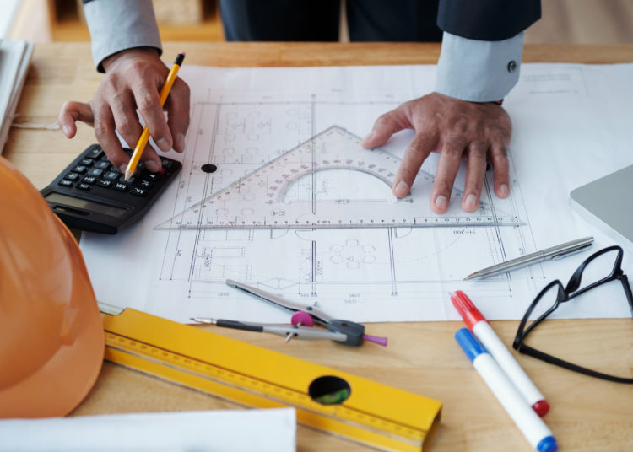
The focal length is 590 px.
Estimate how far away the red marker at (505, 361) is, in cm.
63.8
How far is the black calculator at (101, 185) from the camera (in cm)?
82.8
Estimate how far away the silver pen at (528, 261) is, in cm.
75.5
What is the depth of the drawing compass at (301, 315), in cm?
66.8
